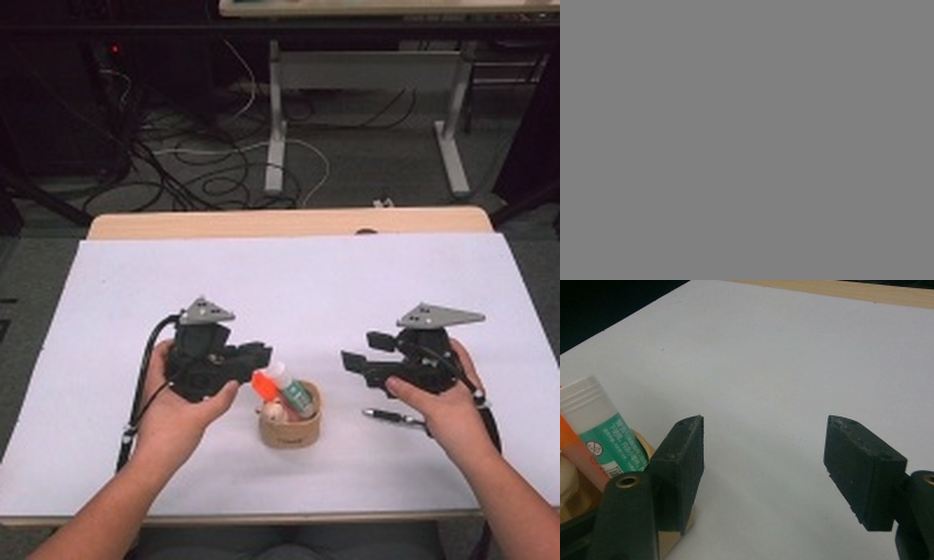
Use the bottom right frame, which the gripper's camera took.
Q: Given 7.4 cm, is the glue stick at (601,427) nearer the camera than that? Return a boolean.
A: False
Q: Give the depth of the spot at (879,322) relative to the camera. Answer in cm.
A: 31.6 cm from the camera.
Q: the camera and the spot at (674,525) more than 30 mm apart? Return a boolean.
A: True
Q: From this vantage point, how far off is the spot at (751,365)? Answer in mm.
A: 311 mm, roughly.
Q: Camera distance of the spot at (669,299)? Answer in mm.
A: 518 mm from the camera.
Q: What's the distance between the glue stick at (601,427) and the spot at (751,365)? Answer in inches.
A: Straight line: 8.1 in.
